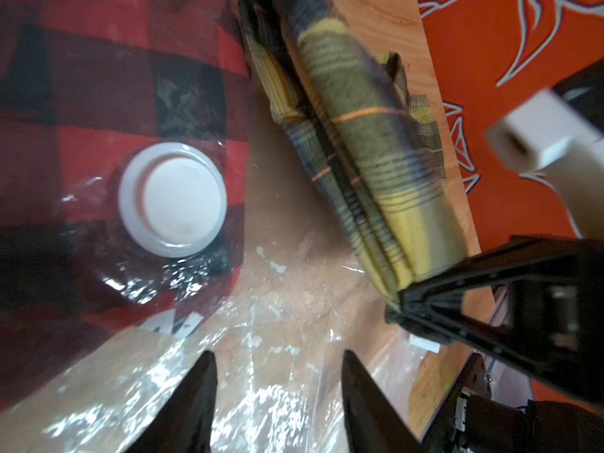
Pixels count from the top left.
<question>Follow the gripper's pointing line: does it get within 3 cm of the valve cap located at (171, 210)? True or false?</question>
<answer>False</answer>
<question>Ignoring left-right and up-down, how far ahead of the fingers along the tool axis is the valve cap located at (171, 210), in cm?</question>
<answer>4.8 cm</answer>
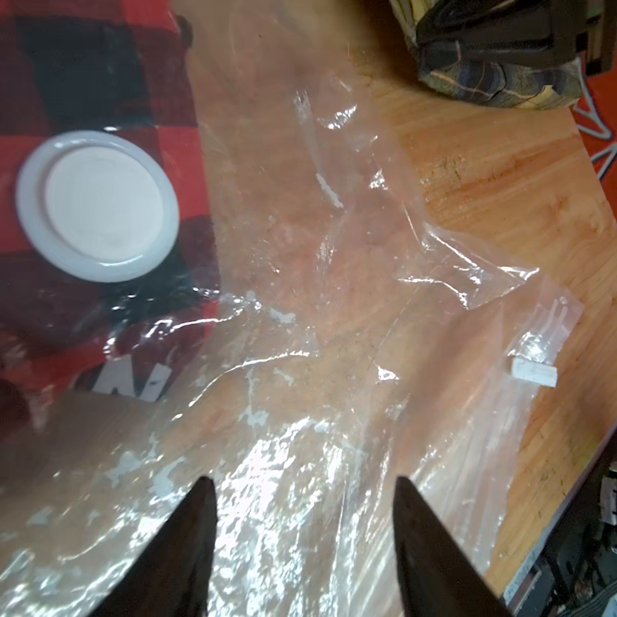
<question>Follow the gripper's pointing line: does it get within 5 cm of the white valve cap located at (97, 205)? True or false?</question>
<answer>False</answer>
<question>Ignoring left-right and up-down, how far ahead of the fingers along the tool axis is the white valve cap located at (97, 205), in cm?</question>
<answer>6.6 cm</answer>
